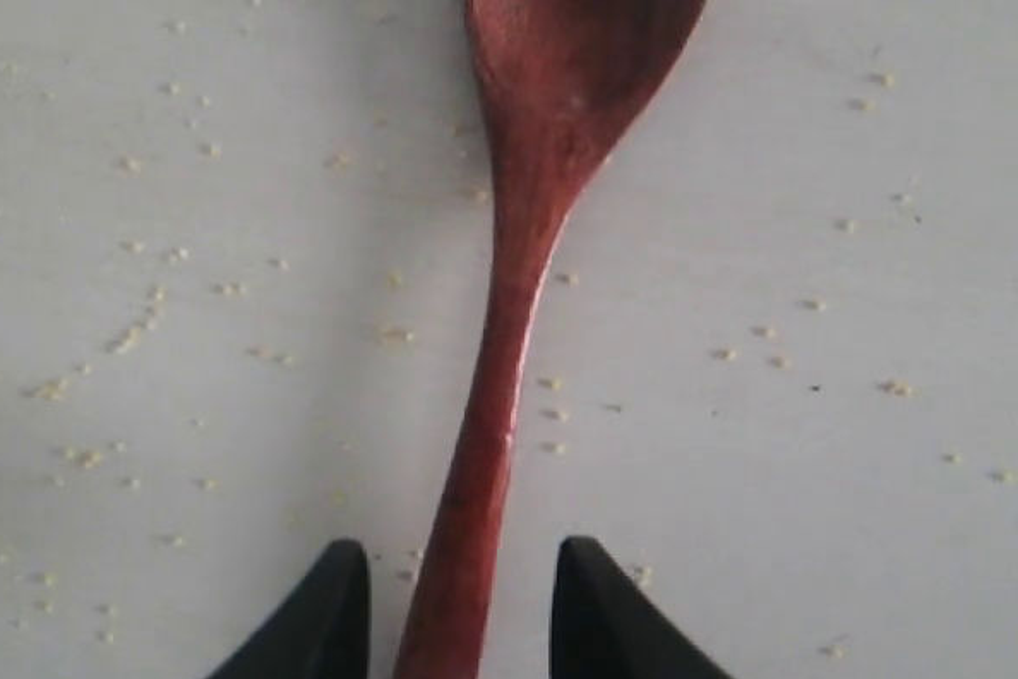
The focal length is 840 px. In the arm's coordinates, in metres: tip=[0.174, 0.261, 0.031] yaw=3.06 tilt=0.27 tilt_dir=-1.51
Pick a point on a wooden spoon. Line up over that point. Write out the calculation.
Wooden spoon: pixel (566, 69)
Spot straight below the gripper: (466, 543)
Gap right in the picture ≈ 0.014 m
Gap up in the picture ≈ 0.081 m
Picture right, in the arm's axes = (cos(yaw), sin(yaw)) = (cos(3.06), sin(3.06)) = (-0.997, 0.082)
Picture up, in the arm's axes = (-sin(yaw), cos(yaw)) = (-0.082, -0.997)
Move = gap right × picture right + gap up × picture up = 0.014 × (-0.997, 0.082) + 0.081 × (-0.082, -0.997) = (-0.021, -0.080) m
New position = tip + move = (0.174, 0.261) + (-0.021, -0.080) = (0.153, 0.181) m
Length of the move = √((-0.021)² + (-0.080)²) = 0.083 m
Lined up before the move (within 0.02 m)? 0.083 ≥ 0.02, so no
